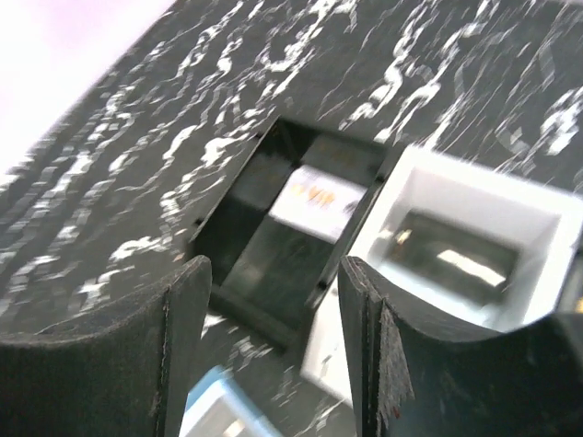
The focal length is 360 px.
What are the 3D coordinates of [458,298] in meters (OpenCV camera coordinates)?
(0.133, 0.064, 0.285)

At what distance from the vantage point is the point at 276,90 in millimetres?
439

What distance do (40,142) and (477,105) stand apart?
559 millimetres

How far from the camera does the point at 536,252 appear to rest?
0.25m

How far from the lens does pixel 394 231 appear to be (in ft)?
1.00

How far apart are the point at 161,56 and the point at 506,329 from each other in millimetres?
536

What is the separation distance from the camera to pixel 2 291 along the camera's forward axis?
1.330 ft

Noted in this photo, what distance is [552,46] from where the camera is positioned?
0.37m

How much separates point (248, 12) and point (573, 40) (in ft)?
1.31

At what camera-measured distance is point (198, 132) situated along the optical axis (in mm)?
439

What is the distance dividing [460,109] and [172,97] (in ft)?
1.15

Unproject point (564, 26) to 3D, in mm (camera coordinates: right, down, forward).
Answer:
(290, -205, 381)

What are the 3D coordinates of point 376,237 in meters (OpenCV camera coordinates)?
(0.058, 0.013, 0.249)

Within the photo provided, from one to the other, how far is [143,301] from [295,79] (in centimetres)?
39.8

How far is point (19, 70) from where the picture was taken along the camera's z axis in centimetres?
46.9

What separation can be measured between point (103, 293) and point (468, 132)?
0.40 meters

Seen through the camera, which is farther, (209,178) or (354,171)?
(209,178)

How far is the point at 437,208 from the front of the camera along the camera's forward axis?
0.30 meters

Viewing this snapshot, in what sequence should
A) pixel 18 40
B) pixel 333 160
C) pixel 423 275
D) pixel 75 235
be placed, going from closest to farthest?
pixel 423 275
pixel 333 160
pixel 75 235
pixel 18 40

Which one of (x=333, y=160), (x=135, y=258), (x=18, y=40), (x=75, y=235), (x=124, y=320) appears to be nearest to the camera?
(x=124, y=320)

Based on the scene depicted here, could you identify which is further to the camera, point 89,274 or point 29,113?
point 29,113

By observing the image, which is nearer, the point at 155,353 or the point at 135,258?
the point at 155,353

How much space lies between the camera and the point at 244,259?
0.35m
